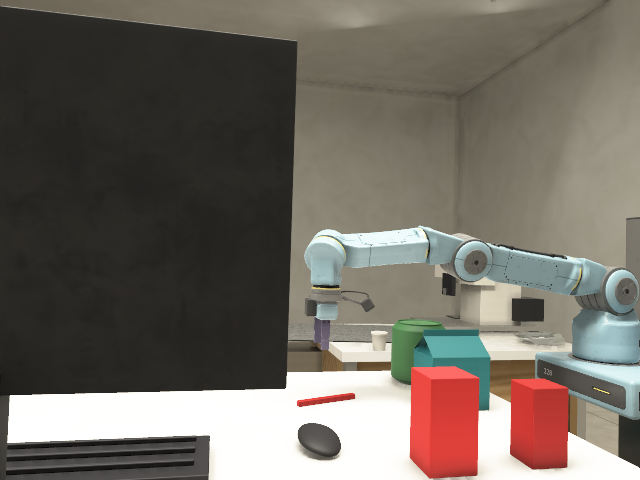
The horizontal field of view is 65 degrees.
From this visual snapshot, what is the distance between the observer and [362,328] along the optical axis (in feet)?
9.351

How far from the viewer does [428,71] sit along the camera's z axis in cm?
578.9

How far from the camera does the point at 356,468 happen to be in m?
0.735

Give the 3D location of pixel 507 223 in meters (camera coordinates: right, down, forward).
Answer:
(2.023, -0.178, 5.433)

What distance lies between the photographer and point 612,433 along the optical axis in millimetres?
3245

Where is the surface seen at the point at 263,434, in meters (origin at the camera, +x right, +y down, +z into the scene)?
(-0.097, 0.333, 0.863)

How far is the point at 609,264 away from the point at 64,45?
435.0cm

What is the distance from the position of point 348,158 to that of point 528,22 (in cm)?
250.5

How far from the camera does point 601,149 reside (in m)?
4.136

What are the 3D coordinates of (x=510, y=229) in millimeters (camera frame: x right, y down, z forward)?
(2033, -112, 5374)

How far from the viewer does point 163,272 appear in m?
0.531

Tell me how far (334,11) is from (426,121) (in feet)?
8.097

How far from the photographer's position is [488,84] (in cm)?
592.6

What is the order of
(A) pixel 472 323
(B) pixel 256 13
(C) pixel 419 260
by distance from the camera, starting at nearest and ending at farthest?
(C) pixel 419 260 → (A) pixel 472 323 → (B) pixel 256 13

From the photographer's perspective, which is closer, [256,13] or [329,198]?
[256,13]

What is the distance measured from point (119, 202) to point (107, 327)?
0.425 feet

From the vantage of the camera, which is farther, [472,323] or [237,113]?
[472,323]

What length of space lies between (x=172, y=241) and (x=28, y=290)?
14.7 centimetres

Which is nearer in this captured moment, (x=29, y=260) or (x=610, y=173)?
(x=29, y=260)

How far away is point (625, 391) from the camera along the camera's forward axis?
3.410 ft

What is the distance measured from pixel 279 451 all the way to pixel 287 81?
558mm

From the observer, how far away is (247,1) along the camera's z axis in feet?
14.165

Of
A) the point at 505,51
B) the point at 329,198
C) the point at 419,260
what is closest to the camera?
the point at 419,260
